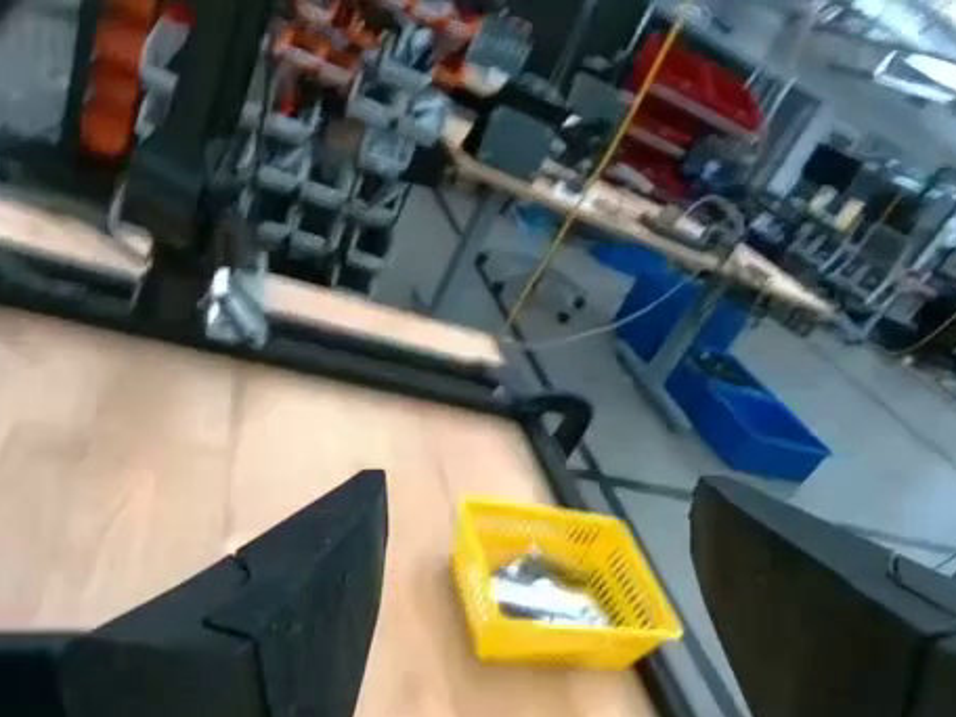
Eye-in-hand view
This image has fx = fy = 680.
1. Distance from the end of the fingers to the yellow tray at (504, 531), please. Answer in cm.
41.8 cm
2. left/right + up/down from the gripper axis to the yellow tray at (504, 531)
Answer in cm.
right: 1.6 cm / down: 23.3 cm
